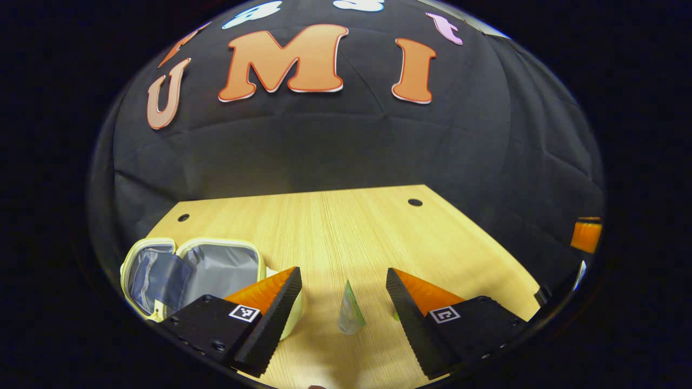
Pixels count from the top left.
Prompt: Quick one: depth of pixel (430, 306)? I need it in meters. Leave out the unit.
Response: 0.075

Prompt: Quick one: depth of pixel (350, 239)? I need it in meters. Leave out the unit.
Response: 0.405

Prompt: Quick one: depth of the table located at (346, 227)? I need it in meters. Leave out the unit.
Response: 0.445

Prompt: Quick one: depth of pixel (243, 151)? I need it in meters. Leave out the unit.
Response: 0.471

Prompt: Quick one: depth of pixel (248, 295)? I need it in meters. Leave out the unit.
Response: 0.083

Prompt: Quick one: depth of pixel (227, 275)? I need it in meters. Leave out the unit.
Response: 0.269

